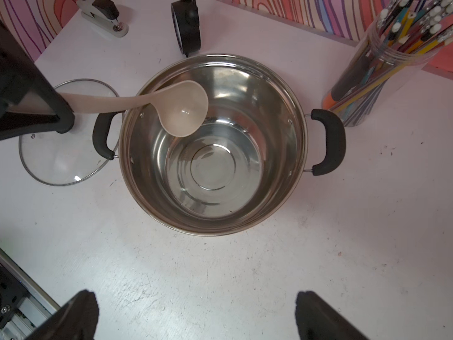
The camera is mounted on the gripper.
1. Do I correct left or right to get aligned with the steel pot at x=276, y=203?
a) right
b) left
a)
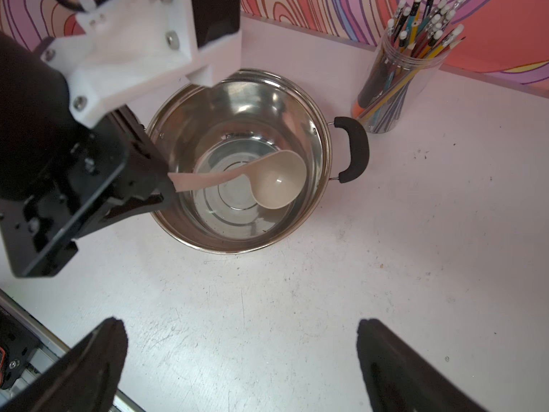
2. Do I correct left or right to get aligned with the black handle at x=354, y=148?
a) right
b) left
a)
